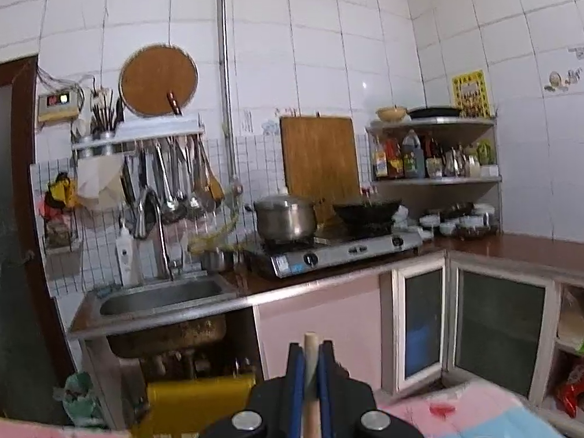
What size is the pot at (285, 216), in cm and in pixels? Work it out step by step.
Physical span ≈ 23.1 cm
Opposite edges: (256, 224), (314, 211)
Span in the image = sqrt((314 - 256)^2 + (224 - 211)^2) = 59 px
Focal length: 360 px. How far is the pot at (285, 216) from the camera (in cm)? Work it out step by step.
Distance from the camera = focal length * physical span / span in the image = 360 * 23.1 / 59 = 140.9 cm
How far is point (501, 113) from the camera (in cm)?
165.0
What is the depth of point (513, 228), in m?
1.744
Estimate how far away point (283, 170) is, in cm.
172.2
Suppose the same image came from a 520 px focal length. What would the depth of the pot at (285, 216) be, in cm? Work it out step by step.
Distance from the camera = focal length * physical span / span in the image = 520 * 23.1 / 59 = 203.6 cm
